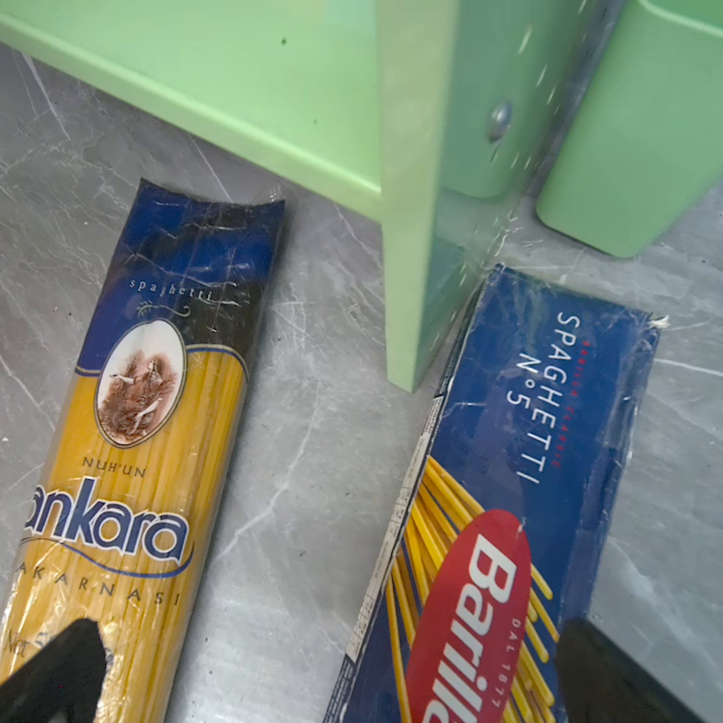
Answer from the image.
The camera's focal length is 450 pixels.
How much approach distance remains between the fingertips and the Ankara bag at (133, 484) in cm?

Something like 8.8 centimetres.

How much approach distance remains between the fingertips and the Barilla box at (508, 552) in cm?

Something like 5.0 centimetres.

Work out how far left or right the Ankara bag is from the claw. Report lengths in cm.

8.2 centimetres to the left, more or less.

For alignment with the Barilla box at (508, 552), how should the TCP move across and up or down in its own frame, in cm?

It's 6.0 centimetres to the right and 2.9 centimetres down.

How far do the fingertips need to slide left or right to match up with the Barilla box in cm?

Approximately 6.0 centimetres to the right.

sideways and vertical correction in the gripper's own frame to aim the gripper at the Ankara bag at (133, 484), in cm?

Aligning the claw with the Ankara bag at (133, 484) in the gripper's frame takes 8.2 centimetres to the left and 3.0 centimetres down.

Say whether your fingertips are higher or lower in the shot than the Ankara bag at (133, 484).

The fingertips are lower in the shot.

